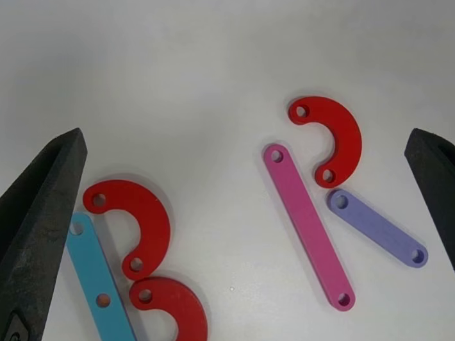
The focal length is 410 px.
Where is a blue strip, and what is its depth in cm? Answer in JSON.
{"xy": [85, 252], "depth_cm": 27.2}
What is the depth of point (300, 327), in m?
0.296
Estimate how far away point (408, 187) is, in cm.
31.3
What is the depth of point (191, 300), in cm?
28.1
